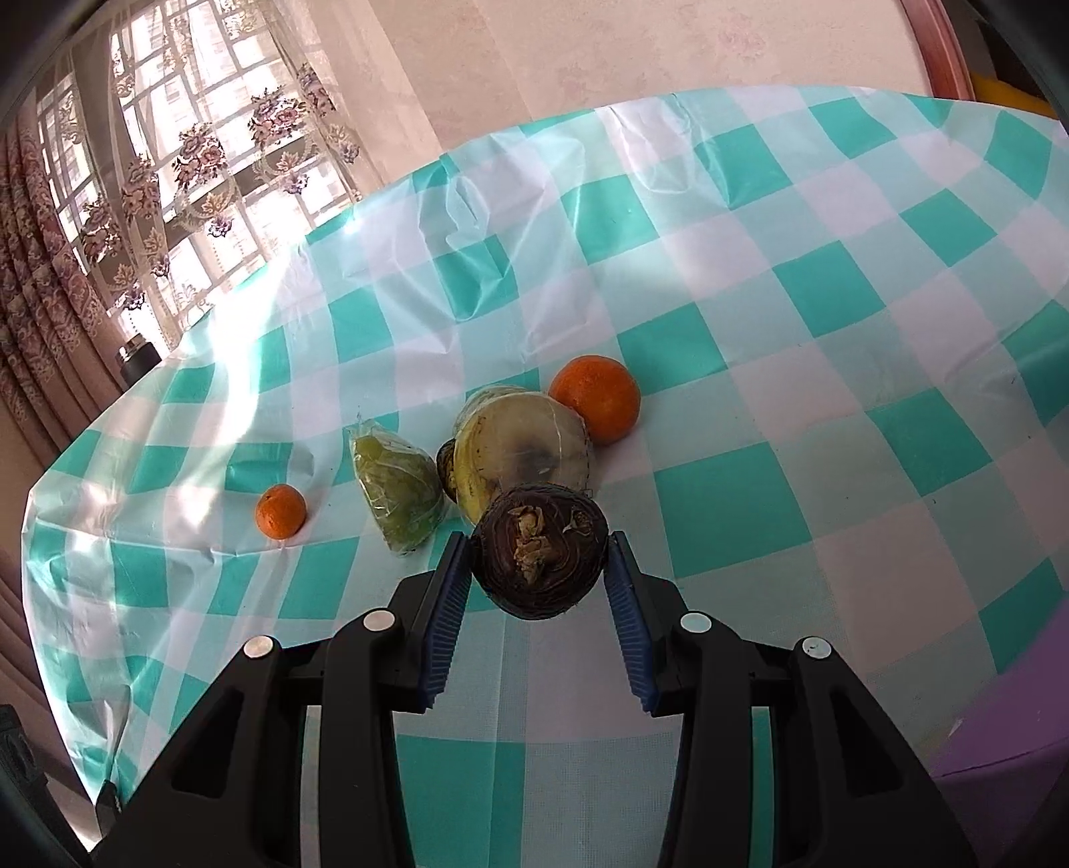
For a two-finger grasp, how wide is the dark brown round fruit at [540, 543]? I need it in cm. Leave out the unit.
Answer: 3.7
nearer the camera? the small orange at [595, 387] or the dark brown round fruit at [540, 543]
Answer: dark brown round fruit
